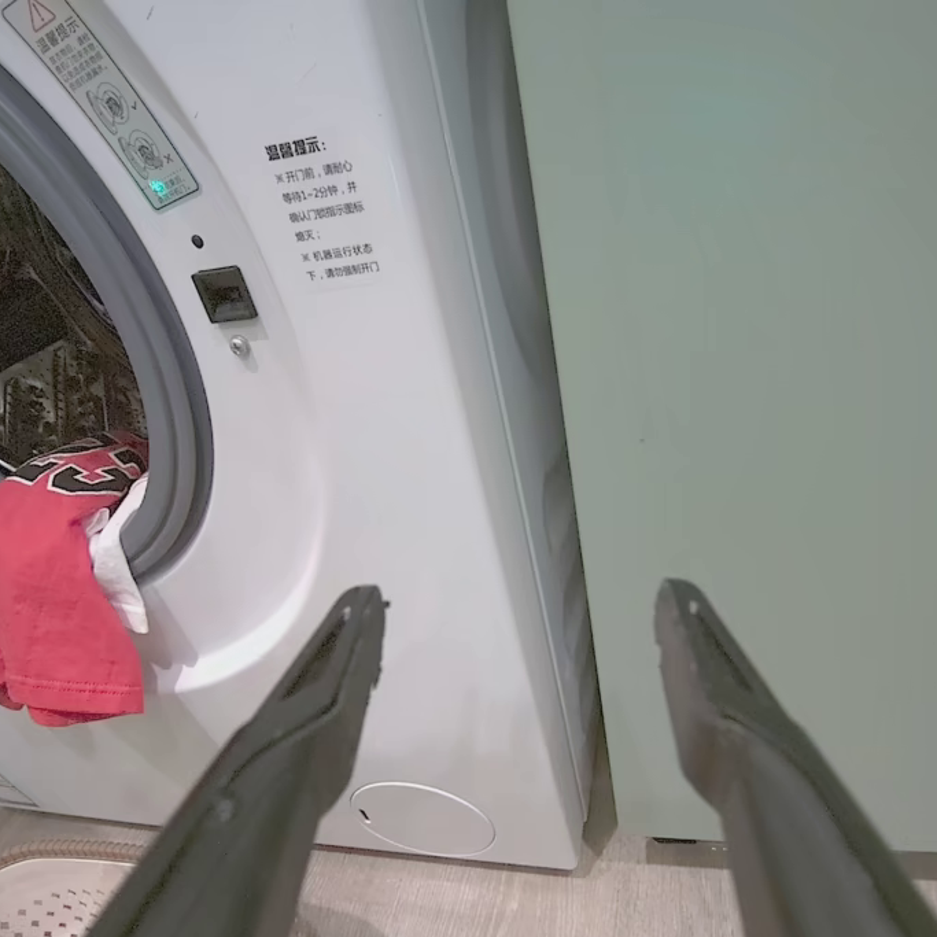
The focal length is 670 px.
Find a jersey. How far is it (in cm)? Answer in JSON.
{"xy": [40, 602], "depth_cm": 39.6}
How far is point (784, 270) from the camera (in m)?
0.224
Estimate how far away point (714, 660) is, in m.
0.079
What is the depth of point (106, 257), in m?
0.280
